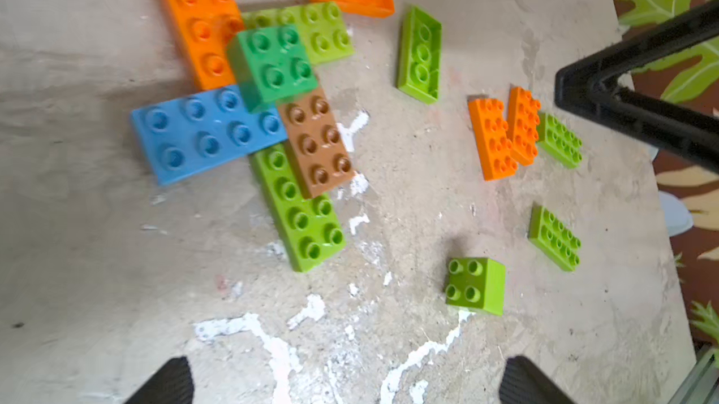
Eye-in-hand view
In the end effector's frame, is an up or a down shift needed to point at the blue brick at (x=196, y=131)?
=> up
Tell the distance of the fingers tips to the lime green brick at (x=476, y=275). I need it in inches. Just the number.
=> 7.0
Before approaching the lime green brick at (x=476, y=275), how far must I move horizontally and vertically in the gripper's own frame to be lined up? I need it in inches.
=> 3.2 to the right, 3.4 down
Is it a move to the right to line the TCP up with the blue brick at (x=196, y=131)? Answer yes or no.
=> no
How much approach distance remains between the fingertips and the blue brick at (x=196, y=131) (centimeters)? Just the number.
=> 9.5
